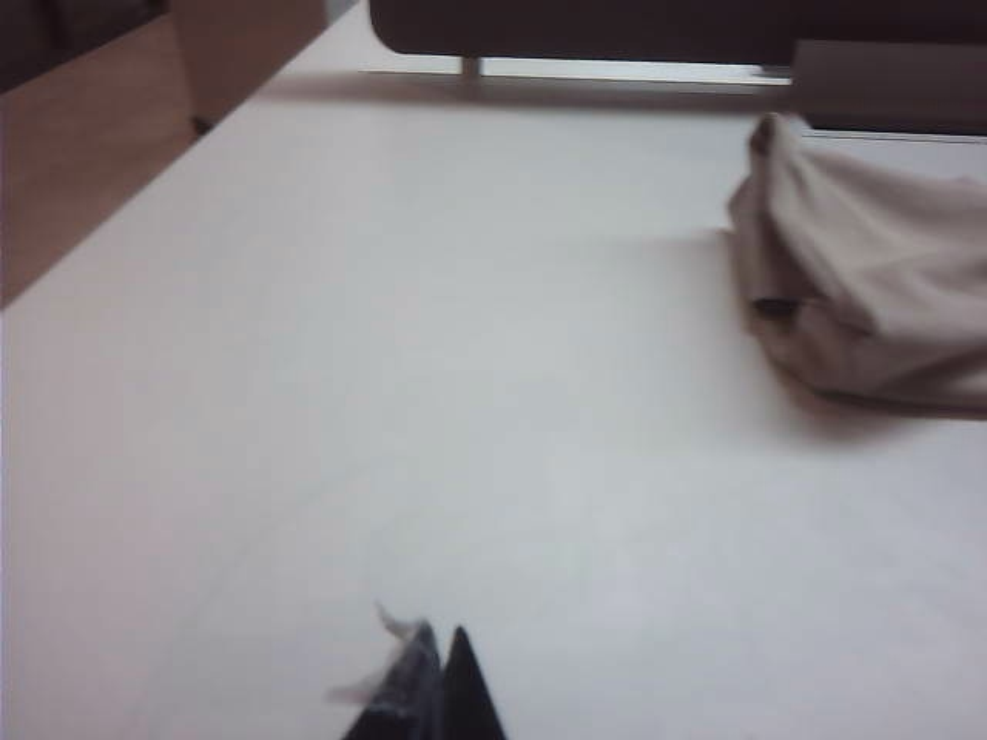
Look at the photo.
Question: From the jaws, how far left or right is the cloth at column 861, row 258? Report lengths in cm. Number only. Use signs: + is right.
Answer: 18.8

Question: Depth reading at the cloth at column 861, row 258? Report lengths in cm. Number only.
Answer: 36.0

